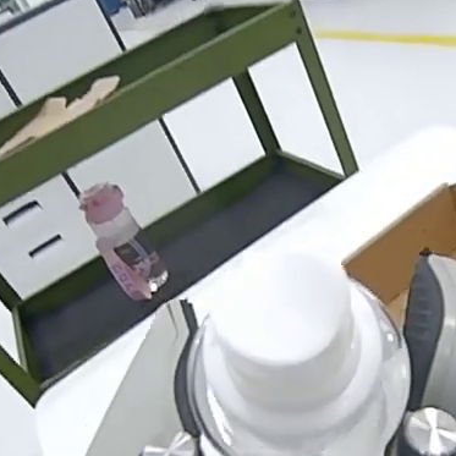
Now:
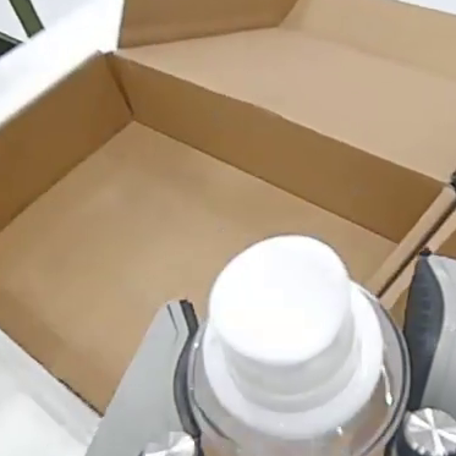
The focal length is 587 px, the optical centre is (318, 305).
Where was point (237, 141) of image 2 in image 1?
out of view
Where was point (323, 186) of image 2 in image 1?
out of view
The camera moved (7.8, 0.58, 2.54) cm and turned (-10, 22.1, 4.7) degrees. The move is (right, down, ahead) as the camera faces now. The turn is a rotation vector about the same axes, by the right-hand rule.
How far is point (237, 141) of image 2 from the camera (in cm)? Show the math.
In image 1: out of view, so can't triangulate
Depth ≈ 43.2 cm
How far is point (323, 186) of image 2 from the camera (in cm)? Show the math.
In image 1: out of view, so can't triangulate
Depth ≈ 40.2 cm
